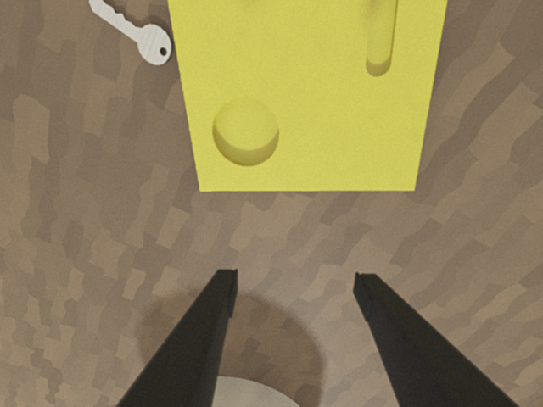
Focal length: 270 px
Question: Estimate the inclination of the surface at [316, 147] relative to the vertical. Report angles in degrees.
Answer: roughly 90 degrees

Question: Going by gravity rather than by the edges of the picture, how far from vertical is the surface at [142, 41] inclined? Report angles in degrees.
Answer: roughly 89 degrees

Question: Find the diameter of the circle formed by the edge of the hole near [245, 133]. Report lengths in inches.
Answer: roughly 1.5 inches

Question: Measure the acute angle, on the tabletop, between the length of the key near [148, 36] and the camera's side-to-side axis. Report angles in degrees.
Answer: roughly 25 degrees

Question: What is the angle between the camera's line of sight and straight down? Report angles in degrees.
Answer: roughly 25 degrees

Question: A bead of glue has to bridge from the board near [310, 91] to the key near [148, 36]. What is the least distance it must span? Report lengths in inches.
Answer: roughly 0.2 inches

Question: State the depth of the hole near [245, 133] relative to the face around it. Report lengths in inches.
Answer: roughly 0.2 inches

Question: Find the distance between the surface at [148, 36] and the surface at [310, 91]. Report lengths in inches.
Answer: roughly 3.5 inches

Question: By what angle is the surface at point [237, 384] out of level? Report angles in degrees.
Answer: roughly 88 degrees

